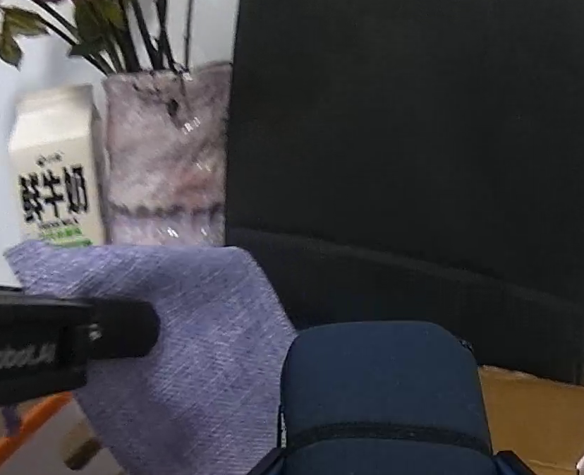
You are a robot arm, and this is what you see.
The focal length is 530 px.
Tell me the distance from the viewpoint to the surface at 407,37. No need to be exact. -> 0.28 meters
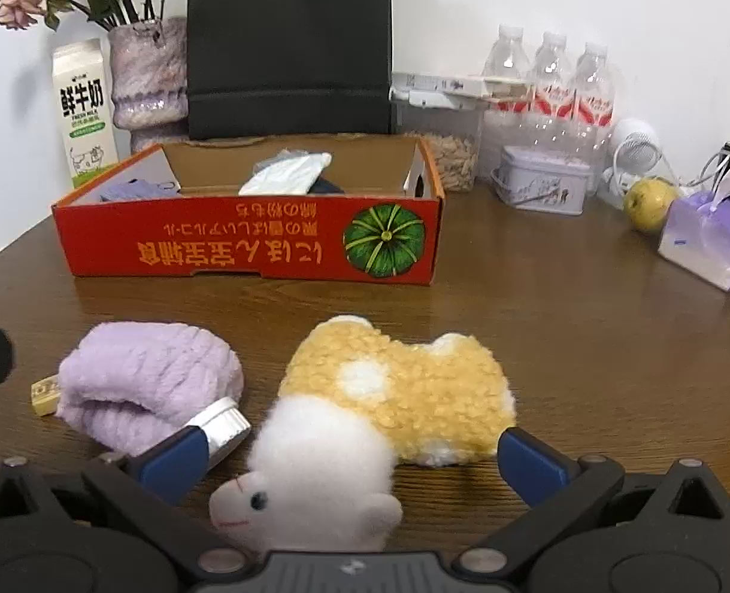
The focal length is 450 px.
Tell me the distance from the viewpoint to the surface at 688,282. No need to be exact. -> 0.37 meters
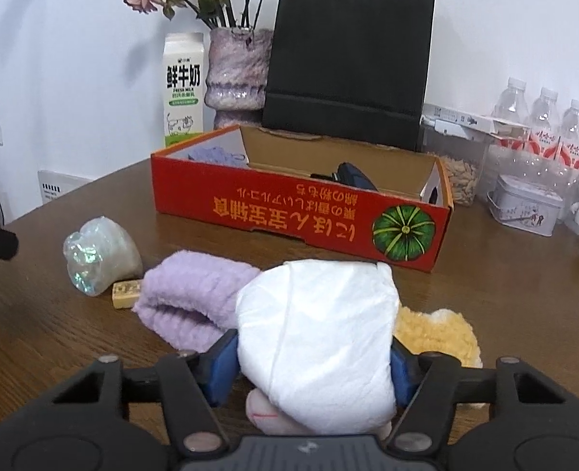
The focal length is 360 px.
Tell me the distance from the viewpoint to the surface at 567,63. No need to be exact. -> 0.43 meters
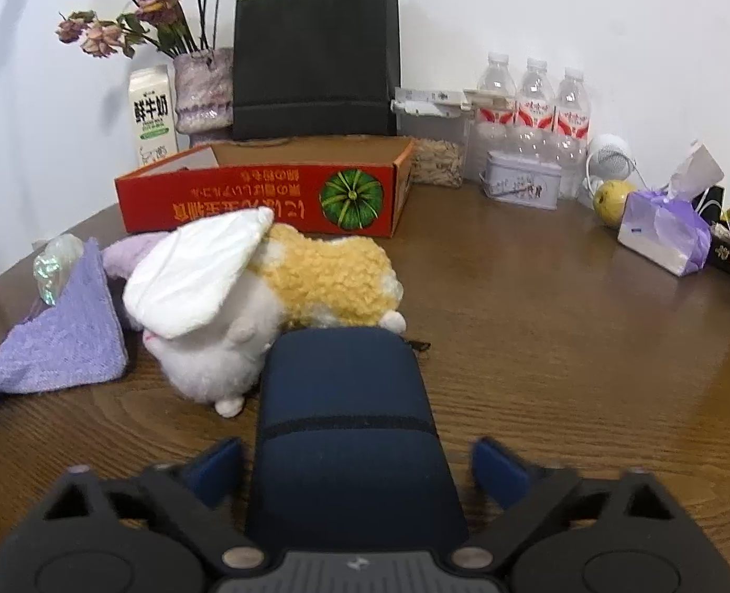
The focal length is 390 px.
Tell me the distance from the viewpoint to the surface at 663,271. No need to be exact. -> 0.34 meters
